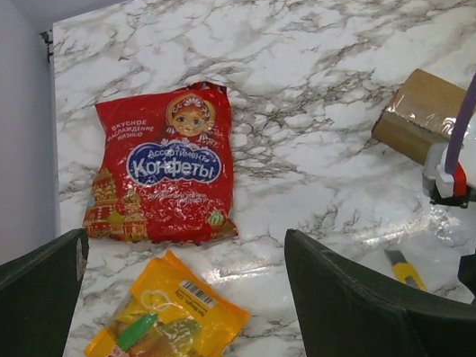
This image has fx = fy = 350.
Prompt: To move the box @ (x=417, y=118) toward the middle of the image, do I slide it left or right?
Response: left

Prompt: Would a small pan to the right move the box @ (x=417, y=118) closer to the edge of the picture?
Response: no

